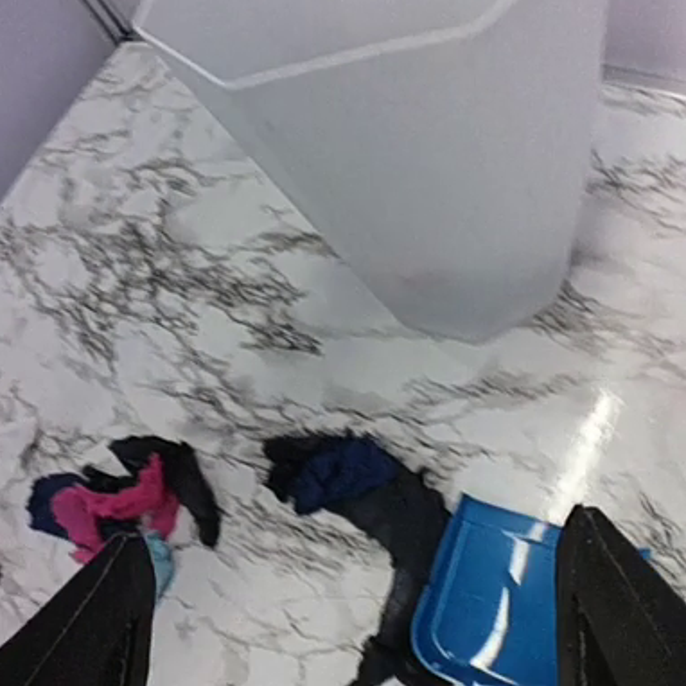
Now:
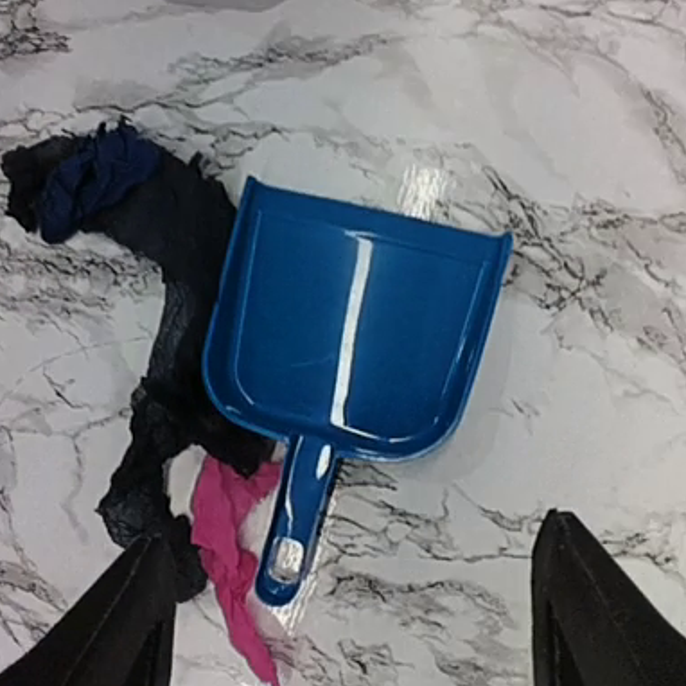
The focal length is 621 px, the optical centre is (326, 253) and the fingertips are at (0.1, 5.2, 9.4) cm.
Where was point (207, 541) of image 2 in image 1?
out of view
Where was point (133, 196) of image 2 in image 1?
[371, 494]
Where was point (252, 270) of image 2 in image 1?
[457, 563]
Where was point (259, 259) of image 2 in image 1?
[463, 556]
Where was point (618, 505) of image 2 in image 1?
out of view
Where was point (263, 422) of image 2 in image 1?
[454, 674]
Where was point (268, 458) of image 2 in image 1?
out of view
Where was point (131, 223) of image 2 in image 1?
[369, 514]
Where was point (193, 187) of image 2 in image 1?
[418, 495]
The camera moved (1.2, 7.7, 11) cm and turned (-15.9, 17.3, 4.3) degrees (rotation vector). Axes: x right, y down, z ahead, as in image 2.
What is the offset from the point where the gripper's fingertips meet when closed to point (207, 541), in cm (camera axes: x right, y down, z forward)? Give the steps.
In image 1: out of view, so can't triangulate
Estimated depth ≈ 25.2 cm
Right of the camera ≈ -5.3 cm
Down from the camera ≈ 12.8 cm
Offset = (right, down, depth) − fingertips = (-5.3, 12.8, 25.2) − (0.1, 5.2, 9.4) = (-5.4, 7.6, 15.8) cm
Between the fingers? no
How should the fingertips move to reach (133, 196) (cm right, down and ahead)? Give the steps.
In image 1: (371, 494)
Lens distortion: too large to triangulate
Estimated depth ≈ 29.8 cm
Right of the camera ≈ -9.6 cm
Down from the camera ≈ -2.8 cm
Offset = (right, down, depth) − fingertips = (-9.6, -2.8, 29.8) − (0.1, 5.2, 9.4) = (-9.7, -8.0, 20.4) cm
Between the fingers? no
